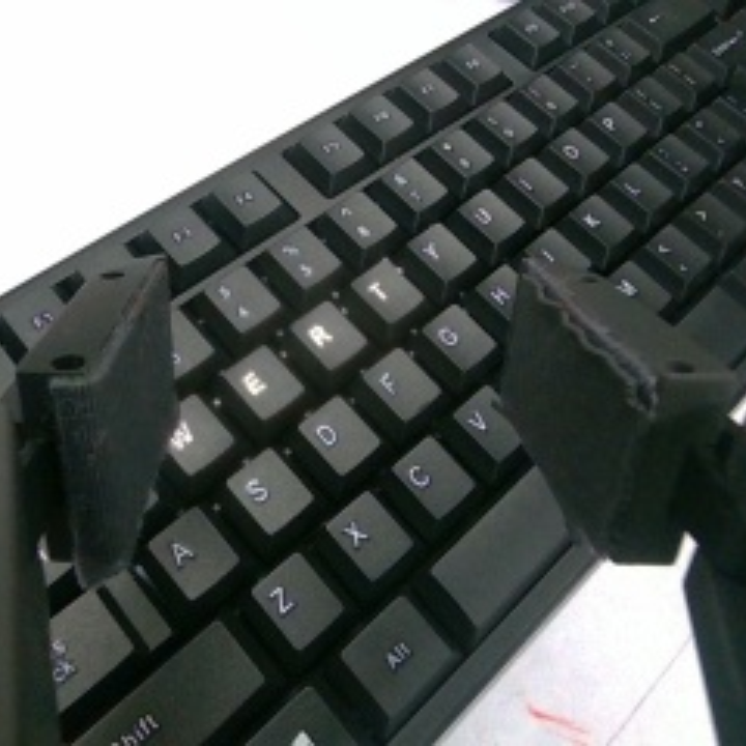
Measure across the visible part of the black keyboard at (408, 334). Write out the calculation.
Actual span ≈ 13.0 cm
Edges: (291, 131), (560, 597)
Apparent span = √((560 - 291)² + (597 - 131)²) = 538 px
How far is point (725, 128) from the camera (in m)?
0.20
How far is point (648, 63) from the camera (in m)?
0.21
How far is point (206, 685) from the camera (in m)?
0.12
